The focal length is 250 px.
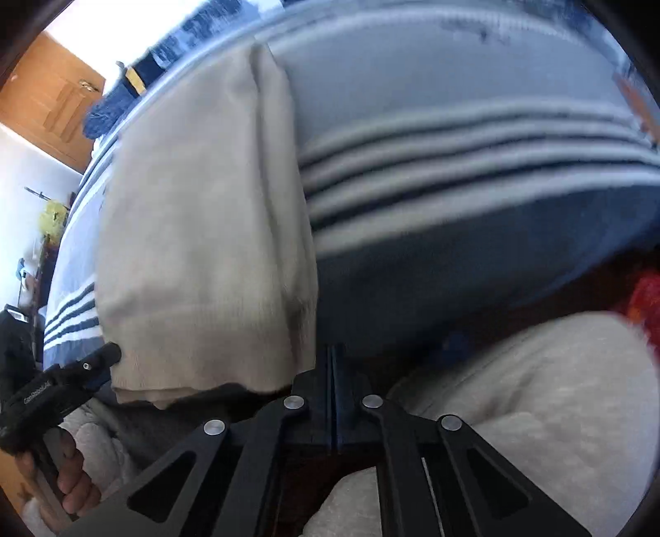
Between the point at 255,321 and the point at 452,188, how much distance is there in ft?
0.394

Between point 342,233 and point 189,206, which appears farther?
point 189,206

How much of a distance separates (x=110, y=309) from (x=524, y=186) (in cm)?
29.4

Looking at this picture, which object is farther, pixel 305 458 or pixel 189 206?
pixel 189 206

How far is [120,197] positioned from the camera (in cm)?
18.1

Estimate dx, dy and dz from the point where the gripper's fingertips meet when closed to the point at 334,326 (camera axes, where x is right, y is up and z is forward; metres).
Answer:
(0.003, 0.014, 0.003)

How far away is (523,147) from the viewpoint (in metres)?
0.100

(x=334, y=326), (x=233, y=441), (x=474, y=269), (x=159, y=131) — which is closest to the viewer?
(x=233, y=441)

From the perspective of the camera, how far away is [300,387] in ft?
0.291

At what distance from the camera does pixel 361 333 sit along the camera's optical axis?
12.8 centimetres

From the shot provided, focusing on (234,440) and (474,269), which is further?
(474,269)

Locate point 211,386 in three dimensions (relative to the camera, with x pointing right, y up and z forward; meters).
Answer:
(-0.067, -0.060, 0.129)

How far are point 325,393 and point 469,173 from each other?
12.7cm

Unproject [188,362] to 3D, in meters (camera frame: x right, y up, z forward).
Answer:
(-0.082, -0.047, 0.129)

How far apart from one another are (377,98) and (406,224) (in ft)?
0.339

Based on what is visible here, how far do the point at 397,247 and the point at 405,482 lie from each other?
0.330ft

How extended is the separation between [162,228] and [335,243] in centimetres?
12.9

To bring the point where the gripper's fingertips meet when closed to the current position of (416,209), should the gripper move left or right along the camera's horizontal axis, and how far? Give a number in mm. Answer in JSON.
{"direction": "right", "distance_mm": 44}

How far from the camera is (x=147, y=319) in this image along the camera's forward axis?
140mm

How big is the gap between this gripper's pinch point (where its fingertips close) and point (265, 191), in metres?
0.097

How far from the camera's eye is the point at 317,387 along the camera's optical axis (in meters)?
0.088

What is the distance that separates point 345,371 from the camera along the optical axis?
0.306ft

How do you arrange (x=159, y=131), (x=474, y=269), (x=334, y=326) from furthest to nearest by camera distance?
(x=159, y=131), (x=334, y=326), (x=474, y=269)

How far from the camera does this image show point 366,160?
13.0 centimetres

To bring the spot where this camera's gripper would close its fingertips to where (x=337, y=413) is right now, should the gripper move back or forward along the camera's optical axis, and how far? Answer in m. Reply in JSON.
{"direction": "back", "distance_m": 0.056}

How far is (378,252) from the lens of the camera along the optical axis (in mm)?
121

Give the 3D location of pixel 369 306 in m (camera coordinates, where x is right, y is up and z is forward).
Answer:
(0.021, -0.011, 0.125)
